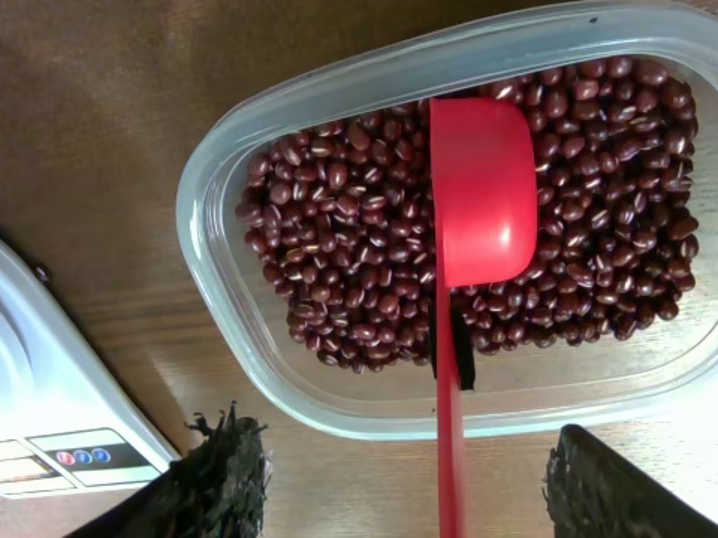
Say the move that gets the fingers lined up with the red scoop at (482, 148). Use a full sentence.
Lining up the fingers on the red scoop at (482, 148) means moving them 0.018 meters right and 0.047 meters up.
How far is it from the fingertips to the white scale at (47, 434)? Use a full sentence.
From the end effector fingertips to the white scale at (47, 434) it is 0.293 meters.
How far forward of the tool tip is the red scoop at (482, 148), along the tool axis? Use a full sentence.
Counting only the direction the gripper points, the red scoop at (482, 148) is ahead of the jaw tips by 0.056 meters.
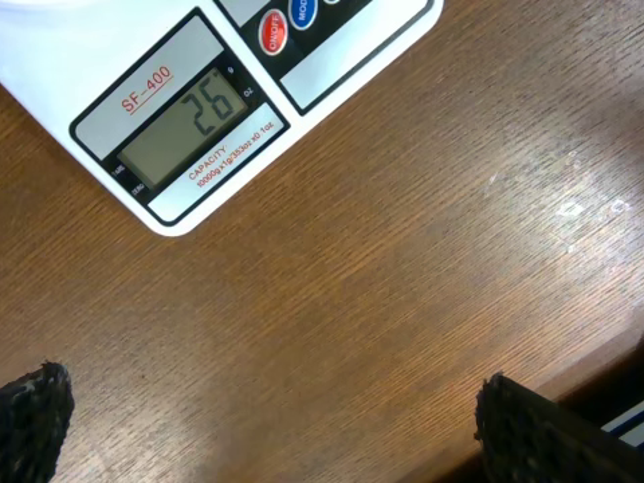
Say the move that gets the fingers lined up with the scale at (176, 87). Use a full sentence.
Lining up the fingers on the scale at (176, 87) means moving them 0.040 meters left and 0.052 meters up.
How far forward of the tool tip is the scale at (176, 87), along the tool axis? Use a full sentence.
Counting only the direction the gripper points, the scale at (176, 87) is ahead of the jaw tips by 0.105 meters.
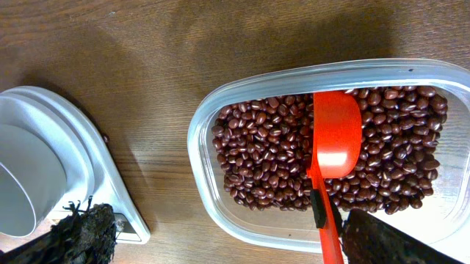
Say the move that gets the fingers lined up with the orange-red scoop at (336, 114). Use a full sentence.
Lining up the fingers on the orange-red scoop at (336, 114) means moving them 0.057 meters right and 0.025 meters up.
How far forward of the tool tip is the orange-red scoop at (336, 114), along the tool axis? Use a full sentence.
Counting only the direction the gripper points, the orange-red scoop at (336, 114) is ahead of the jaw tips by 0.052 meters.
